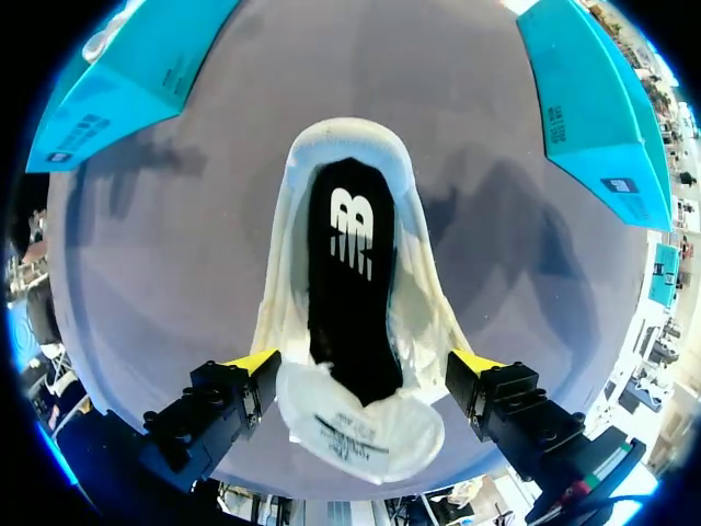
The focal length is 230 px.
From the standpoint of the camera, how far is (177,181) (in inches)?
6.08

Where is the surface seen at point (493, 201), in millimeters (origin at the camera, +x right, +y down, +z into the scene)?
(125, -67, 194)

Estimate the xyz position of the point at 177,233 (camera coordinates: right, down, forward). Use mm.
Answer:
(-181, -34, 166)

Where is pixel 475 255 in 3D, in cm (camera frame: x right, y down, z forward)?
(10.5, -1.3, 20.3)

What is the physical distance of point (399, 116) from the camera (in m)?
0.168

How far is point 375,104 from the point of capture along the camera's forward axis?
0.163 meters

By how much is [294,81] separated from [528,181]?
0.258m

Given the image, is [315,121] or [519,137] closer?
[315,121]

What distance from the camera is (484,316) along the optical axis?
220 millimetres

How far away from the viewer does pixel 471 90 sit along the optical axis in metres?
0.166

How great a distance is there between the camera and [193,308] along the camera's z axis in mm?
182

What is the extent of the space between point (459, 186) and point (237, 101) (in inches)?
8.79

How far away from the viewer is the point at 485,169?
0.186 m

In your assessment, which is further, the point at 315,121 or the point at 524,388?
the point at 315,121

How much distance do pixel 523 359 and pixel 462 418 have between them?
117 millimetres

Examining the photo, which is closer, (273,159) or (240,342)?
(273,159)

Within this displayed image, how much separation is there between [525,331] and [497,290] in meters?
0.087

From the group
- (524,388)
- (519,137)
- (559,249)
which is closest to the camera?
(524,388)

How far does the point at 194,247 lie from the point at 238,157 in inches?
3.60

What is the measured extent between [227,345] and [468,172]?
0.289 m

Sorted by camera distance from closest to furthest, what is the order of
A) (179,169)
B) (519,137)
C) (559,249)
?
(179,169), (519,137), (559,249)

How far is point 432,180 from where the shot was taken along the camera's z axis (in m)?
0.184

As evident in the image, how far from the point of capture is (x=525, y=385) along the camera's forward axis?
6.2cm
